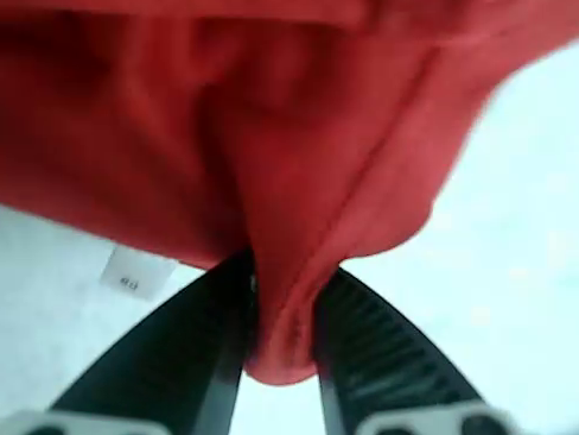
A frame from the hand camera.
<question>In terms of distance to the camera, which is greater: the small white label near 135,272 or the spot at pixel 389,215?</question>
<answer>The small white label near 135,272, it's more distant.</answer>
<question>I'd like the distance from the camera to the spot at pixel 67,229. A rough figure will do.</question>
<answer>It's 15 cm away.</answer>
<question>How much depth separates the spot at pixel 156,409 from the spot at pixel 385,39? A rough figure will do.</question>
<answer>The gap is 3 cm.</answer>
<question>what is distance of the spot at pixel 428,21 to the camera
A rough figure will do.</question>
<answer>I'd estimate 11 cm.</answer>
<question>In this picture, how far from the camera is the spot at pixel 242,69? A rough figure will do.</question>
<answer>12 cm, roughly.</answer>
<question>How far is the spot at pixel 389,215 to the small white label near 135,272? A rough figure will do.</question>
<answer>Straight line: 7 cm.</answer>
<question>Estimate depth: the spot at pixel 214,114. A rough figure will do.</question>
<answer>It's about 13 cm away.</answer>
